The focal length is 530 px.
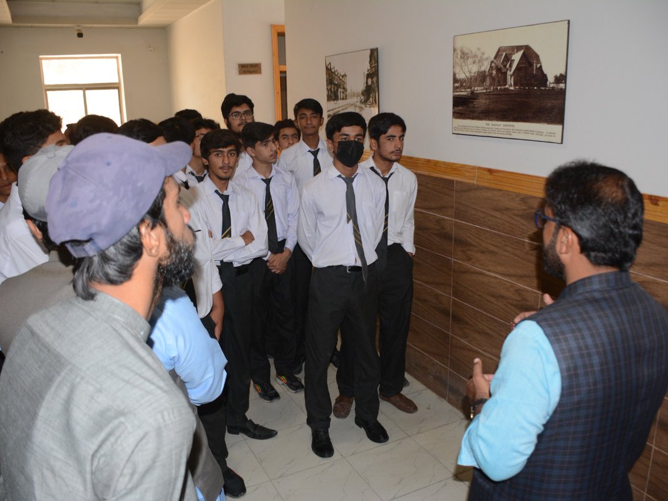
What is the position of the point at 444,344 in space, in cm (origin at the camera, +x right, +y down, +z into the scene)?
(75, 64, 359)

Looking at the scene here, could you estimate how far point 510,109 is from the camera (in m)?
2.78

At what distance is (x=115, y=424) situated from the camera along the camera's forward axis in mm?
862

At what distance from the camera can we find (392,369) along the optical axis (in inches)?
140

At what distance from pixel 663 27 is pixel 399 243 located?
179 centimetres

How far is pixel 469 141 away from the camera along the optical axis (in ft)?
10.3

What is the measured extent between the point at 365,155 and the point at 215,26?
5342 mm

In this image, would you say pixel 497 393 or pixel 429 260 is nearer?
pixel 497 393

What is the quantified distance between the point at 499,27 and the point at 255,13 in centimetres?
616

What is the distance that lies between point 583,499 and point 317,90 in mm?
4215

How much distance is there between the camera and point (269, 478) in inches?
113

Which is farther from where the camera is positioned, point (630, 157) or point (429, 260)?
point (429, 260)

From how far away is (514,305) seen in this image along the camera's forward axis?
9.76 ft

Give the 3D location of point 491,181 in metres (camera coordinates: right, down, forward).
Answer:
(0.89, -0.39, 2.99)

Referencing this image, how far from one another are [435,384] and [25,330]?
3113 mm

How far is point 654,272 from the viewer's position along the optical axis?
7.24ft

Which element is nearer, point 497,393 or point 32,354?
point 32,354

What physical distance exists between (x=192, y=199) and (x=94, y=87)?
10981mm

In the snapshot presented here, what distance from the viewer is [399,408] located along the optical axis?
352 centimetres

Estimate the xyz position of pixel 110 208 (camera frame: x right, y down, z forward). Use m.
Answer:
(-0.41, -0.08, 0.98)

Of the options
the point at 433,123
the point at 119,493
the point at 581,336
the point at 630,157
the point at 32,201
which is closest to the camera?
the point at 119,493

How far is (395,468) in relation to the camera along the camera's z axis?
2949mm

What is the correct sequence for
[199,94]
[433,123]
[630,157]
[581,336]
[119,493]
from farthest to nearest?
[199,94] → [433,123] → [630,157] → [581,336] → [119,493]
